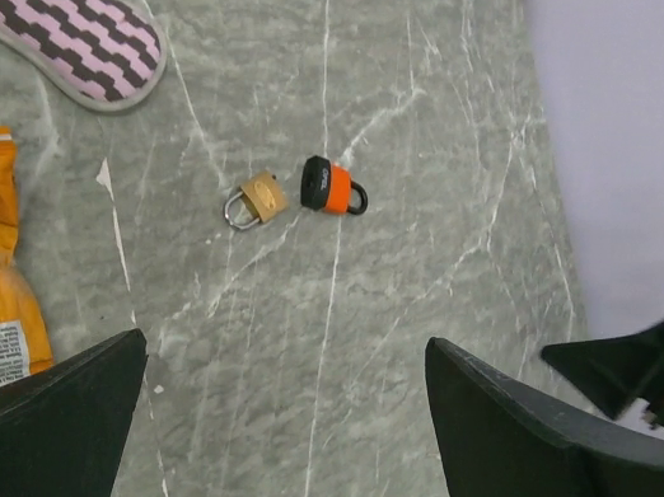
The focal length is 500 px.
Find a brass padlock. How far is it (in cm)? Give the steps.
Location: (263, 200)
Opposite edges: (241, 185), (266, 222)
Apparent span = sqrt((266 - 241)**2 + (222 - 185)**2) = 45 px
True span ~ 3.7 cm
Distance from the camera = focal length * true span / apparent span = 500 * 3.7 / 45 = 41.1 cm
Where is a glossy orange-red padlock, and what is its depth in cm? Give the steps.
Location: (326, 188)
Opposite edges: (330, 211), (339, 166)
Apparent span = sqrt((339 - 330)**2 + (211 - 166)**2) = 46 px
True span ~ 4.3 cm
Distance from the camera = focal length * true span / apparent span = 500 * 4.3 / 46 = 46.7 cm
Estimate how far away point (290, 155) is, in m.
0.458
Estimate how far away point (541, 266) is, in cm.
64.4
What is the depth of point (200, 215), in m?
0.404
